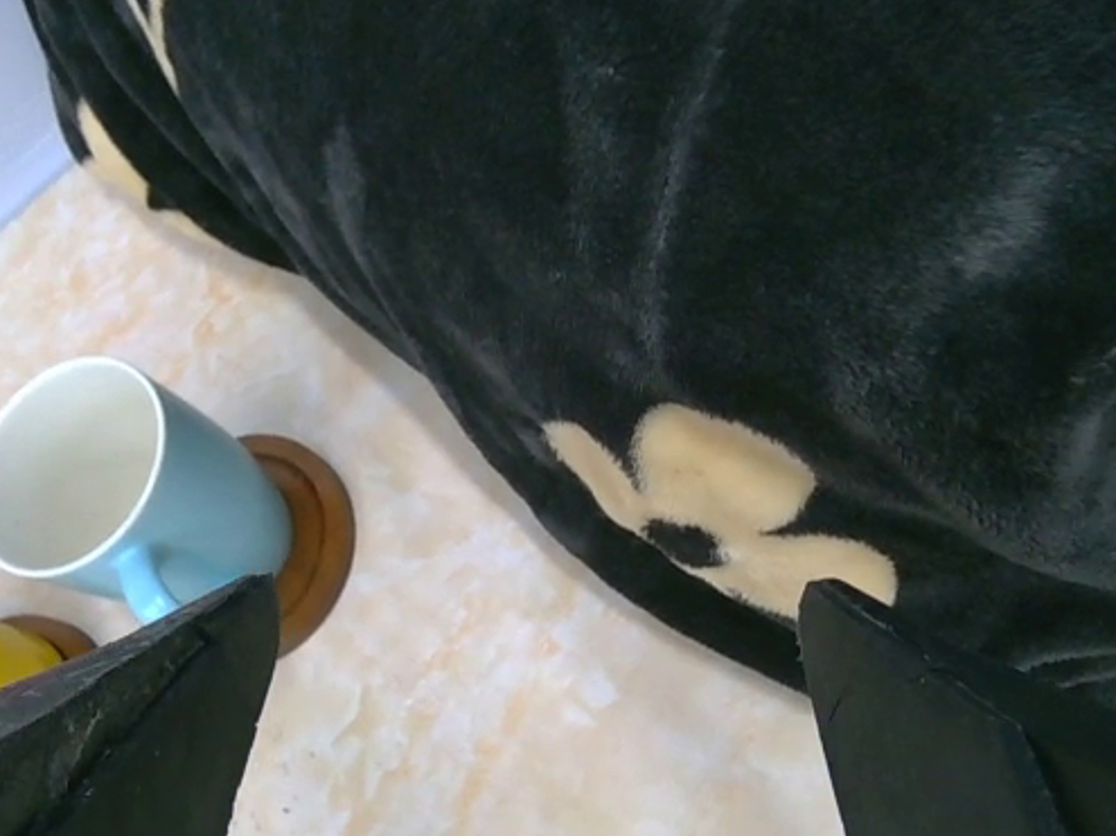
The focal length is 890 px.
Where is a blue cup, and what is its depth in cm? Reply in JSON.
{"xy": [113, 490], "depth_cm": 36.3}
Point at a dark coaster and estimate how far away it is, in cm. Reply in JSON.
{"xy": [314, 575], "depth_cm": 38.0}
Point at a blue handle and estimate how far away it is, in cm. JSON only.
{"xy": [143, 587], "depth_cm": 28.7}
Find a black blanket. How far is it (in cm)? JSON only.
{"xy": [848, 258], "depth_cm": 14.2}
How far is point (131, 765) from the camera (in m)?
0.098
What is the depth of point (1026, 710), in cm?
8.9
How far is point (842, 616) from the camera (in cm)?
13.0
